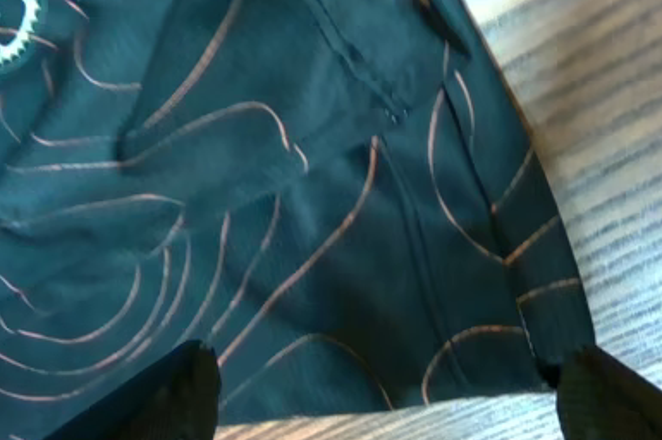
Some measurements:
Estimate the vertical offset, in the gripper frame, from the end-effector axis to the dark garment at (203, 153). A rough figure will do. -> up: 15mm
Ignoring left-right and up-down, how far ahead of the fingers along the gripper's pointing direction is the dark garment at (203, 153)? A rough figure will do. -> approximately 59mm
do i go right to grab the dark garment at (203, 153)? Reply YES or NO. -> NO
